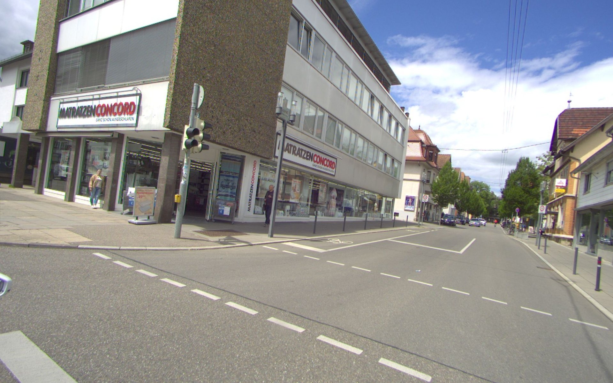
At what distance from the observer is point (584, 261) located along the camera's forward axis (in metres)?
16.0

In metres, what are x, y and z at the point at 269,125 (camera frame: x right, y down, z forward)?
(-1.61, -3.01, 13.22)

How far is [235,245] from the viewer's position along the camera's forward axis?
27.9ft

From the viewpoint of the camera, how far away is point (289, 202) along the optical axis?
1841 centimetres

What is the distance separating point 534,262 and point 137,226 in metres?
15.6

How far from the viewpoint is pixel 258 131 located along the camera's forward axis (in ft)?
41.5

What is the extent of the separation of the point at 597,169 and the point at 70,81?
29428 mm

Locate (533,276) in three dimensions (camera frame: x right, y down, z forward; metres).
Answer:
(7.01, 2.29, 9.78)

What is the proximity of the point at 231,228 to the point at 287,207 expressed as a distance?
5063mm

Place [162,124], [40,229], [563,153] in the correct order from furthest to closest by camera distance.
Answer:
[563,153]
[162,124]
[40,229]

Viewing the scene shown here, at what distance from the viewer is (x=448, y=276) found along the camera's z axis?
812 cm

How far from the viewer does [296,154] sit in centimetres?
1549

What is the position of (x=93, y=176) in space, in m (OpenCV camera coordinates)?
(-8.37, -0.87, 12.30)

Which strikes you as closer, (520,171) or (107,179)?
(107,179)

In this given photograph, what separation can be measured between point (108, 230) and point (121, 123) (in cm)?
485

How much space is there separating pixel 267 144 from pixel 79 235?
299 inches

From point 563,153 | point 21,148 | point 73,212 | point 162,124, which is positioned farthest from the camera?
point 563,153

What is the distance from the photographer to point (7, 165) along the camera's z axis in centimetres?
1908

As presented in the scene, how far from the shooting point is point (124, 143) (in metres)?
12.1

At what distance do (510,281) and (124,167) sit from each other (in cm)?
1352

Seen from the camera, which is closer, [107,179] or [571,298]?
[571,298]

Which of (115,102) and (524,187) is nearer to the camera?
(115,102)

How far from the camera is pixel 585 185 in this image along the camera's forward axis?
2235 cm
